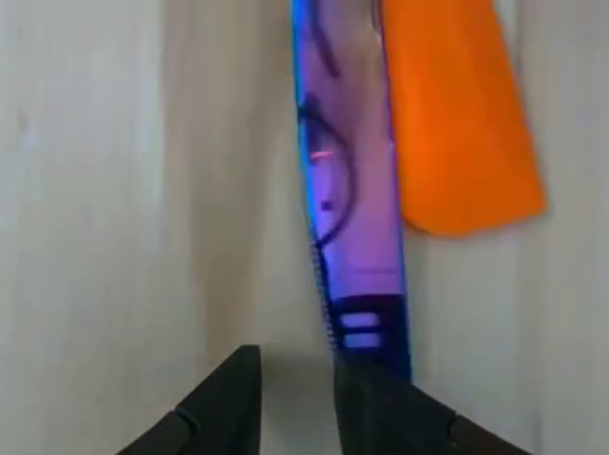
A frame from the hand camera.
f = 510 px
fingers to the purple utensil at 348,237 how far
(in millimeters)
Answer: 32 mm, roughly.
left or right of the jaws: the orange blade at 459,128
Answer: Should be right.
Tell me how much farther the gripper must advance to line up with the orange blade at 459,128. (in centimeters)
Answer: Around 1.7 cm forward.
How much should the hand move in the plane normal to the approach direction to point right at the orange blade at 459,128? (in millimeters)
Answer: Go 35 mm right and 50 mm up.
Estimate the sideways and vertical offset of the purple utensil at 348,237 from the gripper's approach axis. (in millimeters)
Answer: Shift 10 mm right and 29 mm up.
